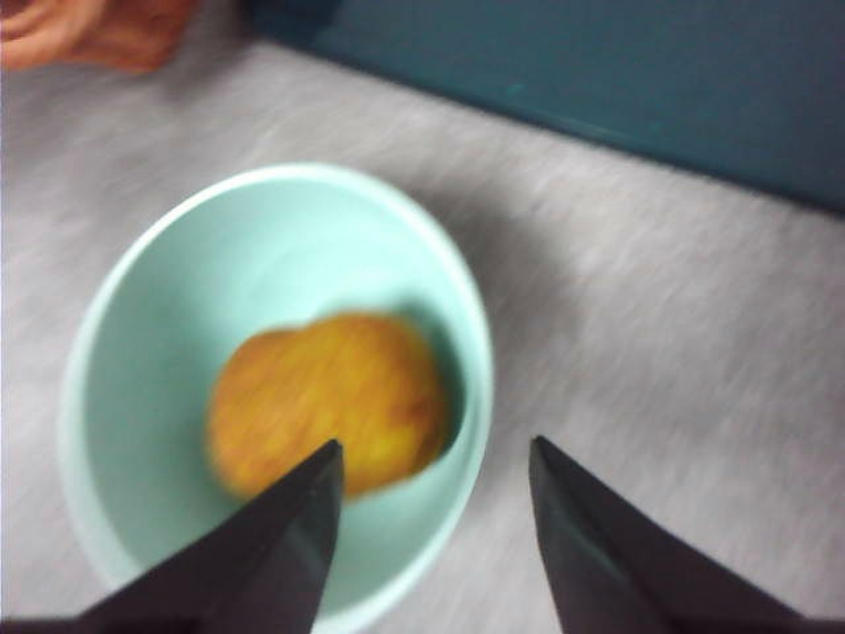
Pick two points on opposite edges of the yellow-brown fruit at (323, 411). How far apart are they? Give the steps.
Real size ~ 7.3 cm
Edge pixels: (206, 442), (443, 380)
Size in pixels = sqrt((443 - 206)**2 + (442 - 380)**2) = 245 px
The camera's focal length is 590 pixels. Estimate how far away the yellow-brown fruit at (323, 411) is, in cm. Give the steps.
Distance from the camera = focal length * real size / size in pixels = 590 * 7.3 / 245 = 17.6 cm
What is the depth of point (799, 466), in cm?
17.0
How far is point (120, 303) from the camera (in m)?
0.176
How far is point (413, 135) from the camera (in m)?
0.219
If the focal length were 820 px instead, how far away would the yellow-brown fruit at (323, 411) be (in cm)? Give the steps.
Distance from the camera = focal length * real size / size in pixels = 820 * 7.3 / 245 = 24.4 cm
